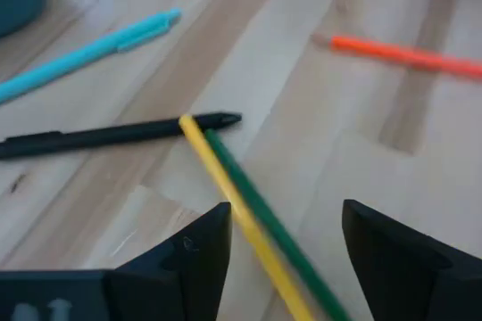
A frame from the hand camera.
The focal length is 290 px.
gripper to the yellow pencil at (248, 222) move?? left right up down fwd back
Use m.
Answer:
0.02 metres to the left, 0.02 metres down and 0.03 metres forward to reach the yellow pencil at (248, 222).
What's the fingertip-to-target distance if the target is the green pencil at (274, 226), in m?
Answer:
Around 0.04 metres, I'd say.
